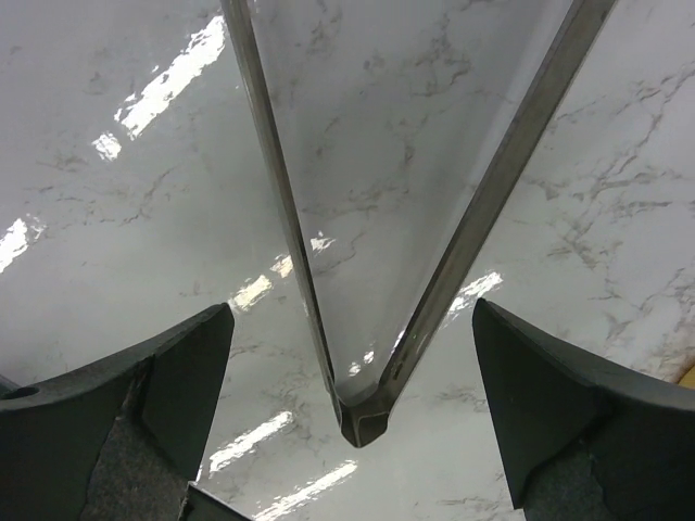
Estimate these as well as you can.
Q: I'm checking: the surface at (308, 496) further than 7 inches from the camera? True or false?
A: true
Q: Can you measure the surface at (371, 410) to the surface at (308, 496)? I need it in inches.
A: It's about 3.0 inches.
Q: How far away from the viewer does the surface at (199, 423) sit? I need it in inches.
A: It's 4.7 inches away.
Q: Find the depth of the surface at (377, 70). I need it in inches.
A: 5.6 inches, roughly.
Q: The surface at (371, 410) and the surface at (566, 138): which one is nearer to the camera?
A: The surface at (566, 138) is the nearer one.
